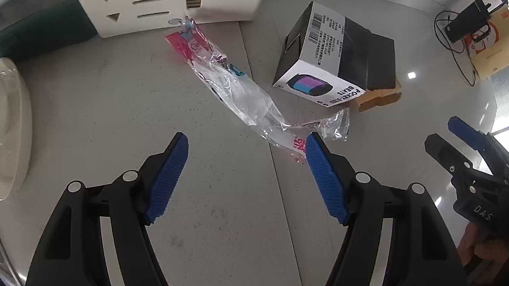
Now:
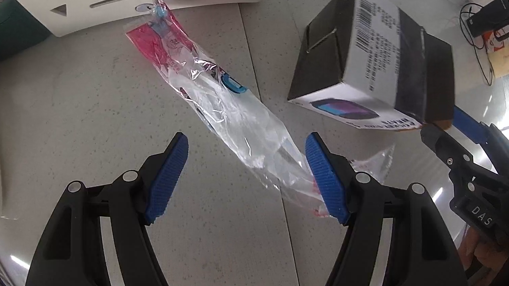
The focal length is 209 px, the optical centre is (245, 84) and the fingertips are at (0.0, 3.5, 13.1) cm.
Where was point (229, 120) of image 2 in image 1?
[233, 93]
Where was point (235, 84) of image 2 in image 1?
[237, 70]
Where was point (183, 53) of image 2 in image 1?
[202, 52]
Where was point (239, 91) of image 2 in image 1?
[240, 74]
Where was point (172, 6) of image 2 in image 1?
[196, 21]
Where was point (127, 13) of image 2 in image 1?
[161, 24]
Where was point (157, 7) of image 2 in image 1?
[186, 21]
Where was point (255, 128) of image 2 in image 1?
[250, 98]
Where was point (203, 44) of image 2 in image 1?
[216, 47]
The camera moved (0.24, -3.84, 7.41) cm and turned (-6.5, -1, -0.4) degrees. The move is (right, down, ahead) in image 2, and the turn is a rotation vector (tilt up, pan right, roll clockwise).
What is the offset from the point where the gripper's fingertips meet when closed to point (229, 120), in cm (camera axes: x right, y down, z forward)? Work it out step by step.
Match in image 1: (233, 93)
Lens distortion: small
Corrected for the turn = (233, 93) rotated by (6.5, 1, 0.4) degrees = (237, 69)
Shift in y = 69 - 120 = -51 px
Pixels from centre = 69 - 84 = -15 px
Depth = (focal length * move down - pixels from centre * move ahead) / shift = (209 * (-3.84) - (-15) * 7.41) / (-51) = (-802.56 - (-111.15)) / (-51) = -691.41 / (-51) = 13.6 cm
Right of the camera = (x - centre x) * depth / focal length = (229 - 245) * 13.6 / 209 = -1.0 cm
Down from the camera = (y - centre y) * depth / focal length = (120 - 84) * 13.6 / 209 = 2.3 cm
From the fingertips = (right, down, depth) - fingertips = (-1.0, 2.3, 13.6) - (0.0, 3.5, 13.1) = (-1.0, -1.2, 0.5) cm
Would closing now pinch that exact spot? maybe
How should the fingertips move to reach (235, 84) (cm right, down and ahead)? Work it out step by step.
Match in image 1: (237, 70)
Lens distortion: small
Corrected for the turn = (237, 70) rotated by (6.5, 1, 0.4) degrees = (241, 46)
Shift in y = 46 - 84 = -38 px
Pixels from centre = 46 - 84 = -38 px
Depth = (focal length * move down - pixels from centre * move ahead) / shift = (209 * (-3.84) - (-38) * 7.41) / (-38) = (-802.56 - (-281.58)) / (-38) = -520.98 / (-38) = 13.7 cm
Right of the camera = (x - centre x) * depth / focal length = (235 - 245) * 13.7 / 209 = -0.7 cm
Down from the camera = (y - centre y) * depth / focal length = (84 - 84) * 13.7 / 209 = 0.0 cm
From the fingertips = (right, down, depth) - fingertips = (-0.7, 0.0, 13.7) - (0.0, 3.5, 13.1) = (-0.7, -3.5, 0.6) cm
Would closing now pinch that exact spot? no
